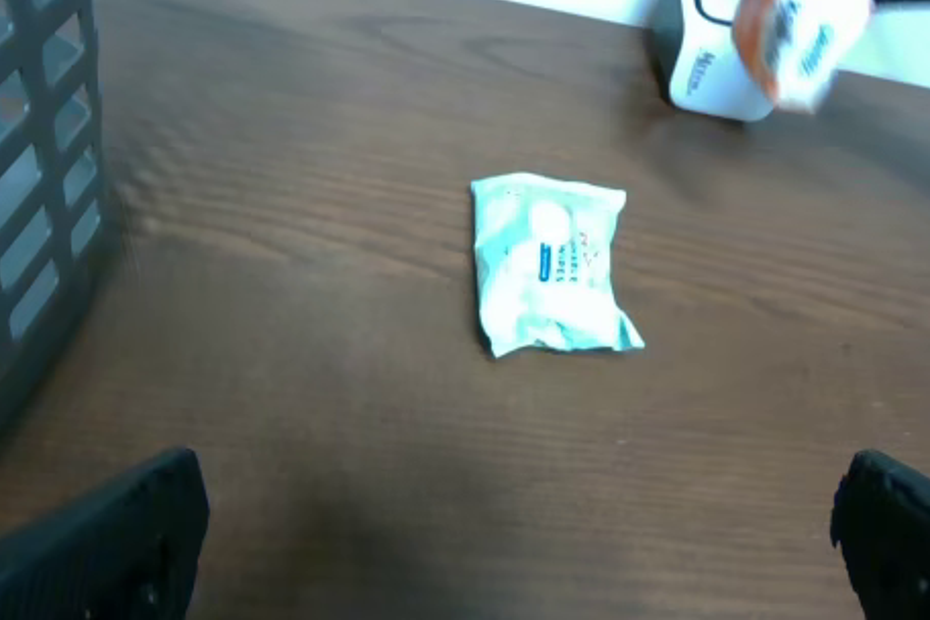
- gripper tip distance to the packet @ x=545, y=219: 0.229 meters
